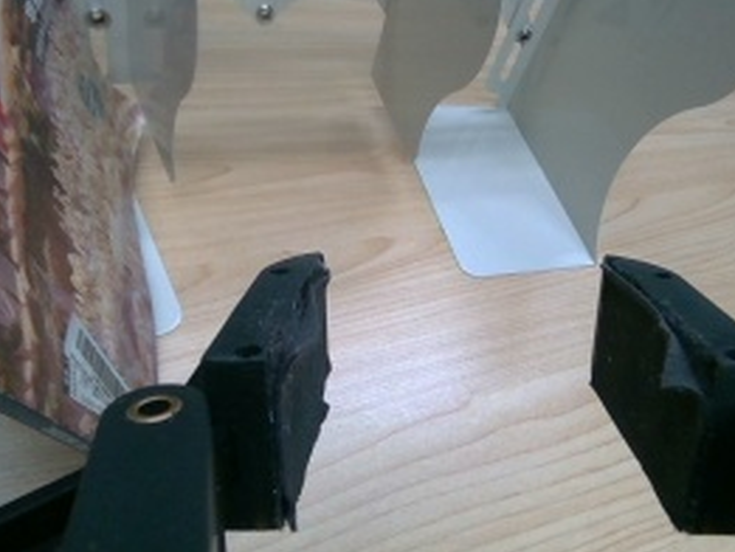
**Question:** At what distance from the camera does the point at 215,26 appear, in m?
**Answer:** It's about 0.390 m away.

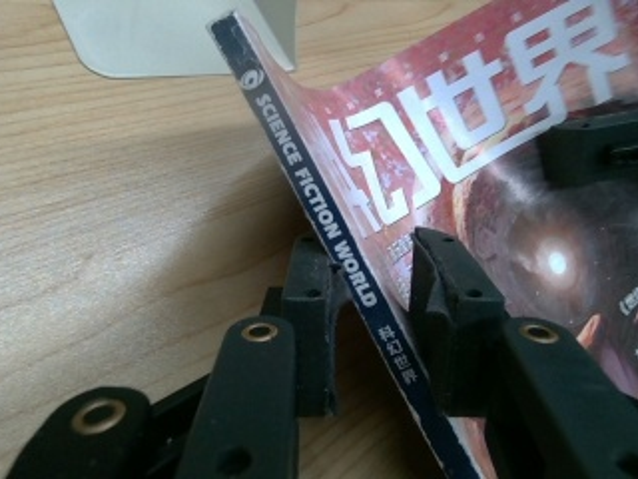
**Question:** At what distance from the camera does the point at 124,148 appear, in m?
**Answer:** It's about 0.138 m away.

